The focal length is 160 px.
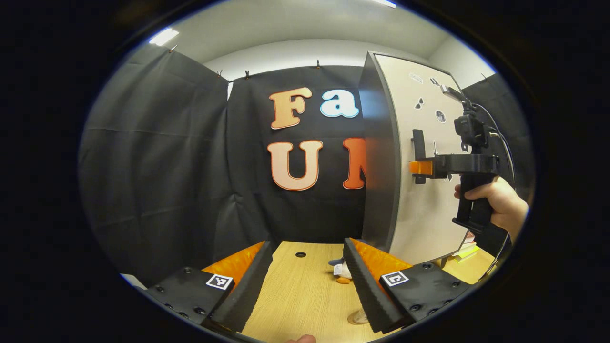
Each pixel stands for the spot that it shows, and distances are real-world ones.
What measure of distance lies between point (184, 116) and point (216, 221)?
69.6 centimetres

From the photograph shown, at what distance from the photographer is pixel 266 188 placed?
0.745 metres

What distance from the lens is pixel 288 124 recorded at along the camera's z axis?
0.712 meters

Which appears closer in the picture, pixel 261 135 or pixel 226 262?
pixel 226 262

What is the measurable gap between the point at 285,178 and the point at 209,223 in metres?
0.511

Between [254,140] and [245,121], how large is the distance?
13.7 centimetres

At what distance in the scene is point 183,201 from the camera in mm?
634

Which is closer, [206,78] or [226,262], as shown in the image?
[226,262]

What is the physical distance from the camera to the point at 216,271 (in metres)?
0.076

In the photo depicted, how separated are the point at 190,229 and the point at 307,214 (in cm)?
68.6

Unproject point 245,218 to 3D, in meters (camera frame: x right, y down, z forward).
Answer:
(-0.318, 0.273, 0.751)

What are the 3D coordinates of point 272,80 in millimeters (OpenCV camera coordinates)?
(-183, -613, 715)

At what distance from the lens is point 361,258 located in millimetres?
91

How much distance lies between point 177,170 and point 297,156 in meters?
0.669

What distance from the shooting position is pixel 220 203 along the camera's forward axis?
688 millimetres

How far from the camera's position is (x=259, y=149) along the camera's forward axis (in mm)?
733

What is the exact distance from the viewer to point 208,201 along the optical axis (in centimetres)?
67.2

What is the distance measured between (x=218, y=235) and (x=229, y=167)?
1.418 ft

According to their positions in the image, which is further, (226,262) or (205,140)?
(205,140)

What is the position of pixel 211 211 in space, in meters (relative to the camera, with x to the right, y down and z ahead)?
(-0.488, 0.226, 0.675)

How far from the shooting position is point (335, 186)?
730 mm
